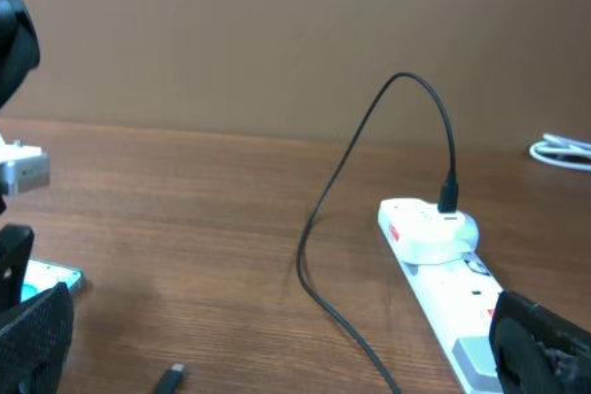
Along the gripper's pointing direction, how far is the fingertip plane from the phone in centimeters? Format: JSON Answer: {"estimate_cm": 20.6}
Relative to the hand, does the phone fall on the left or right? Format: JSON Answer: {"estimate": "left"}
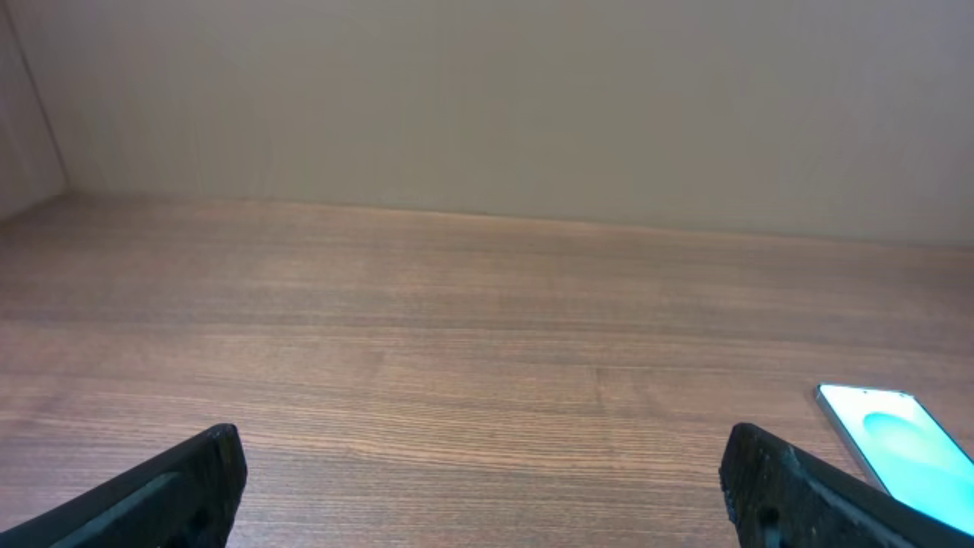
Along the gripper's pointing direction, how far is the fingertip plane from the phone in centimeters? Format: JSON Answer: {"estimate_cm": 16.2}
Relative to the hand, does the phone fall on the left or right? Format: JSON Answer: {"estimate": "right"}
